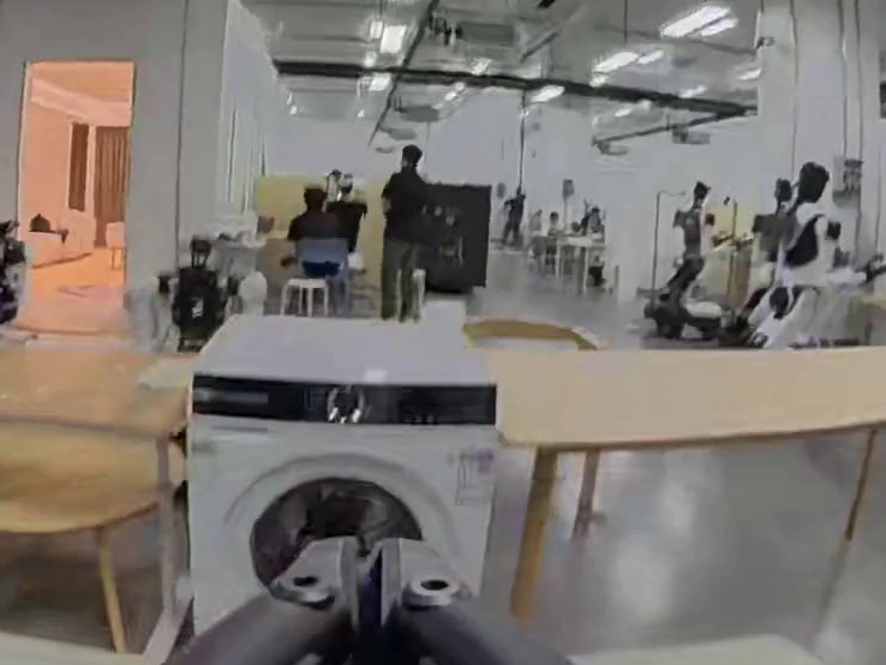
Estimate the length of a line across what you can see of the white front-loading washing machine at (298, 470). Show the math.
True size ≈ 57.9 cm
Edge pixels: (187, 473), (492, 465)
Size in the image = √((492 - 187)² + (473 - 465)²) = 305 px
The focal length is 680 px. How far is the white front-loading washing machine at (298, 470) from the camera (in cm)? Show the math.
Distance = focal length · true size / size in the image = 680 · 57.9 / 305 = 129.1 cm
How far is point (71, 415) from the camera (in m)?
1.235
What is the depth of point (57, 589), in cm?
166.8
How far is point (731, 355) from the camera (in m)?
1.974
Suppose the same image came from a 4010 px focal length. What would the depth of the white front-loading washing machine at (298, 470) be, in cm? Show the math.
Distance = focal length · true size / size in the image = 4010 · 57.9 / 305 = 761.2 cm
